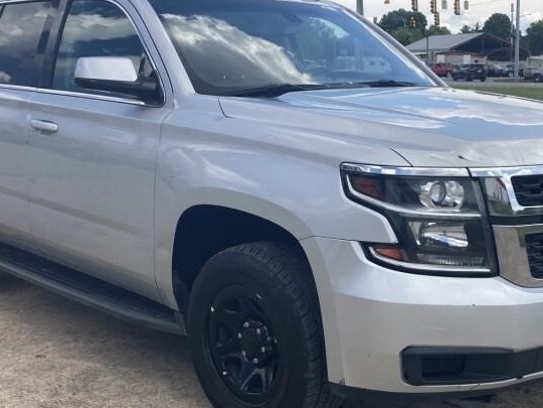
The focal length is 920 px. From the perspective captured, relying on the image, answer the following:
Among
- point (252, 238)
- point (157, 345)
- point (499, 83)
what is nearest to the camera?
point (252, 238)

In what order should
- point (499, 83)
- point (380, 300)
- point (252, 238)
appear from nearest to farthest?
1. point (380, 300)
2. point (252, 238)
3. point (499, 83)

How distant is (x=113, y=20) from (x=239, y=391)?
1915 millimetres

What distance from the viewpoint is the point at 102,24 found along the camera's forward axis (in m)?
4.50

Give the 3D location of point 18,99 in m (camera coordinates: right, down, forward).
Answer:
(-1.33, -0.55, 4.91)

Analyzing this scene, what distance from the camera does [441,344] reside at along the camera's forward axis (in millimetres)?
3011

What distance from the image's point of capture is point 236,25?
14.3 ft

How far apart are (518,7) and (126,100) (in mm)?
77858

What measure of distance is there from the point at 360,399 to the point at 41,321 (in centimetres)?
265

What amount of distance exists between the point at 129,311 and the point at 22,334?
1145 millimetres

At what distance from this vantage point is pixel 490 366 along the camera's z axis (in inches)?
120

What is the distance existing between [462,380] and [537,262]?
1.58 feet

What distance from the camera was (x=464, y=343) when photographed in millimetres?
3010

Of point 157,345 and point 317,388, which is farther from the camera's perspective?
point 157,345

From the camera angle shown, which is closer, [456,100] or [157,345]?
[456,100]

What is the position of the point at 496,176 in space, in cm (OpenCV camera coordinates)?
(75, -9, 305)

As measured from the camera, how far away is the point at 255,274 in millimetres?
3365

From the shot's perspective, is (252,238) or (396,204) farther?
(252,238)

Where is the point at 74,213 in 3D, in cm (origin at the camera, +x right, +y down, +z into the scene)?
(-95, 5, 446)

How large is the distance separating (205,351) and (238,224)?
0.54 metres

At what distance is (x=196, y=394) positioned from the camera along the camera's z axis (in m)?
4.14

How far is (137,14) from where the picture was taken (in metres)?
4.27

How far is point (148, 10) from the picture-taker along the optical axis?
13.9ft
